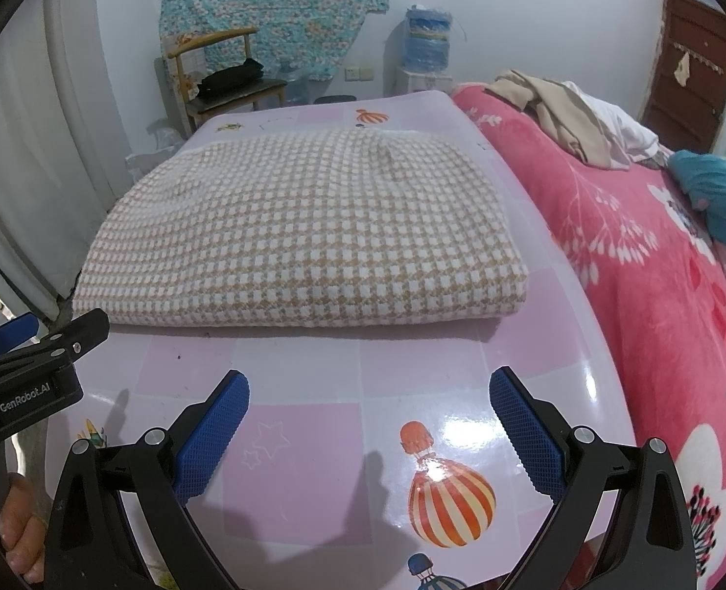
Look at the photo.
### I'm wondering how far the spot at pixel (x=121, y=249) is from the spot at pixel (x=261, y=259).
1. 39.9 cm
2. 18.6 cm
2.

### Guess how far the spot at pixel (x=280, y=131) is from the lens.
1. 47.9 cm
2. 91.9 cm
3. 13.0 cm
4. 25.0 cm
1.

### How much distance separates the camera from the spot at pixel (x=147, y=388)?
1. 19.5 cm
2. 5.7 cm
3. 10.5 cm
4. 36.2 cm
1.

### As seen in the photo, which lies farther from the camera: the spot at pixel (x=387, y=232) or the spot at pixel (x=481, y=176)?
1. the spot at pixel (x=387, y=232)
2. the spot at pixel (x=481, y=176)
2.

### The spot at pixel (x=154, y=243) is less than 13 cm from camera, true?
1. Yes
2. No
2.

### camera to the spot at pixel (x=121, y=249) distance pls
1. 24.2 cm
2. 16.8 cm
1.

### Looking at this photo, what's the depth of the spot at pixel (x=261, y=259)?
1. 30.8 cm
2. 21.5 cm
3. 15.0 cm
2.

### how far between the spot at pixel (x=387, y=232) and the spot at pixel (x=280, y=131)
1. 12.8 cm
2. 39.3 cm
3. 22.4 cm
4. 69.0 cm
2.

